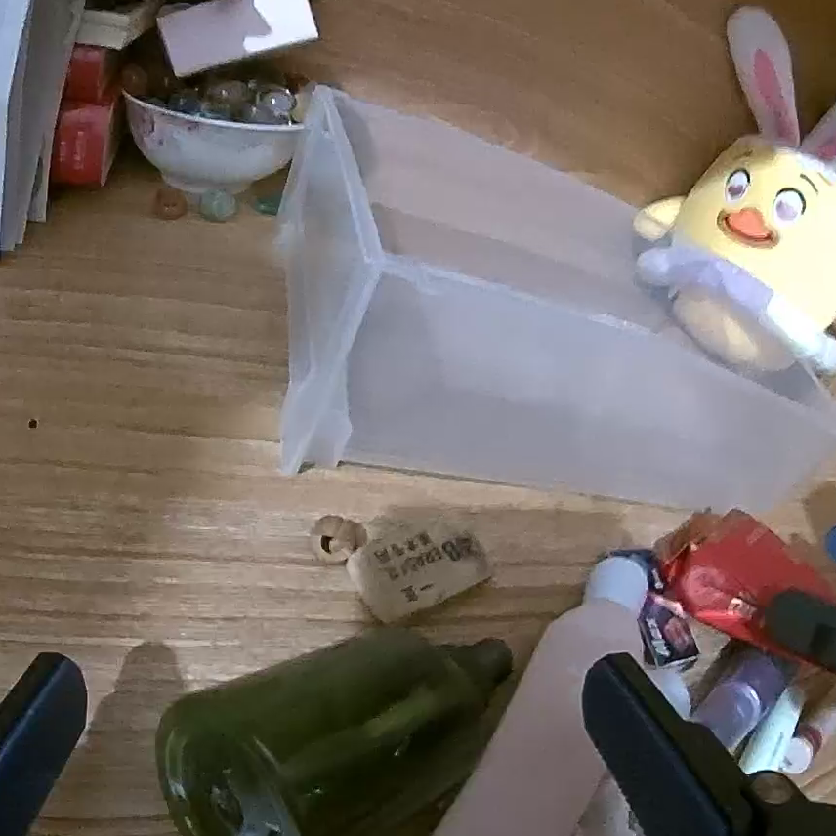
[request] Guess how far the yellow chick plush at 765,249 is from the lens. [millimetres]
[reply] 294 mm
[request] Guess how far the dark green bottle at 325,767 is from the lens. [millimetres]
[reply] 90 mm
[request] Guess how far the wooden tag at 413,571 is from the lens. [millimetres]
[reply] 163 mm
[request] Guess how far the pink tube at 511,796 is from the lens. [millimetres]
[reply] 110 mm
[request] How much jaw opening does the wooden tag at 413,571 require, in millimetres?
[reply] 27 mm
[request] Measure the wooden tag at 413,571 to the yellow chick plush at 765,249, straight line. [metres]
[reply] 0.341 m
